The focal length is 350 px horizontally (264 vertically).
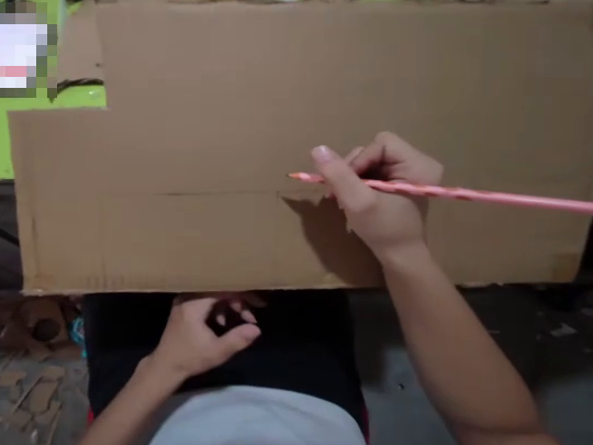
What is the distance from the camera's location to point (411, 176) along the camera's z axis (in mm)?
227

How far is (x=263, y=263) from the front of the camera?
0.296 meters

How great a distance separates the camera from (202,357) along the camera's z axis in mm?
293

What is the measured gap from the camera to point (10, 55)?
0.297 m

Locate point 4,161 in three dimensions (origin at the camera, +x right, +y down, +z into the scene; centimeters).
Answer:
(-23.3, -6.2, 23.1)

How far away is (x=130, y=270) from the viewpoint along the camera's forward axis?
270mm

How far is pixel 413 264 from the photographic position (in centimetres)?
27.1

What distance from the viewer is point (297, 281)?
1.016 feet

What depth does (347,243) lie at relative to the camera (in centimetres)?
30.7

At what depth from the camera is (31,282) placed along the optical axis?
251 mm

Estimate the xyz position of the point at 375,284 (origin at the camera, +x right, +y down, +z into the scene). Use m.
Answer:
(0.059, 0.064, 0.328)

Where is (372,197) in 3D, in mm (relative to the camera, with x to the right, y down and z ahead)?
(42, -21, 223)

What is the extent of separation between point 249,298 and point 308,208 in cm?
13.4
